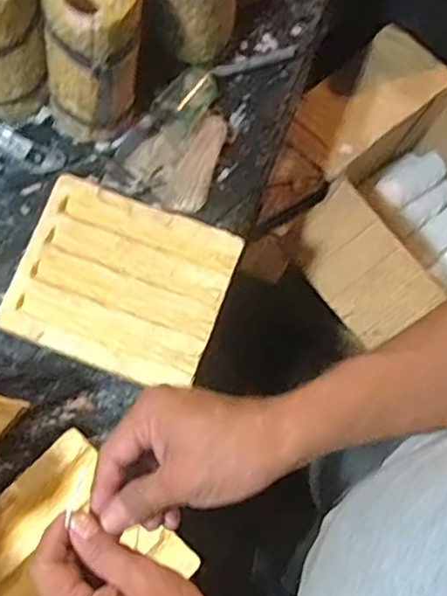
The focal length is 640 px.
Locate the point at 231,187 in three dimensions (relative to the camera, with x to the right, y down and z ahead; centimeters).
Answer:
(0.6, -11.7, 74.4)

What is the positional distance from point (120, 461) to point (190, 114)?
472mm

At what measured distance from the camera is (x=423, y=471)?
35.0cm

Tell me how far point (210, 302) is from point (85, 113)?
23.4cm

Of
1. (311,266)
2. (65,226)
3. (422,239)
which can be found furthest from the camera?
(422,239)

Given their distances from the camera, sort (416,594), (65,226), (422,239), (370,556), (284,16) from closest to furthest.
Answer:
(416,594)
(370,556)
(65,226)
(284,16)
(422,239)

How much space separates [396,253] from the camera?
0.90m

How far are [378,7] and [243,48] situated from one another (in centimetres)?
27.1

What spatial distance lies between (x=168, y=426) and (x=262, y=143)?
0.47 meters

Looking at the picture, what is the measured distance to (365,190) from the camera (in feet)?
3.43

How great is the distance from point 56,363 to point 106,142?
0.26 metres

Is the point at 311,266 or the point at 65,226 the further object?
the point at 311,266

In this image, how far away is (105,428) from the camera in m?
0.64

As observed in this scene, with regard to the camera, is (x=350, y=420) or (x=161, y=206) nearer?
(x=350, y=420)

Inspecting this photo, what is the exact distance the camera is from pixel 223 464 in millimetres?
369

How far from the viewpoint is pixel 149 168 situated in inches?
28.44

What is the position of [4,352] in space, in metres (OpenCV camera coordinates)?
(-0.228, 0.058, 0.650)

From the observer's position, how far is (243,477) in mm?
369

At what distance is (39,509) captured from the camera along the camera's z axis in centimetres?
58.4

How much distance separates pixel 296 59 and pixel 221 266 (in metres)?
0.27

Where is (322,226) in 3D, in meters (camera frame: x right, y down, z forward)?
(0.130, -0.089, 0.911)

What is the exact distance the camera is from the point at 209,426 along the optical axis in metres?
0.37
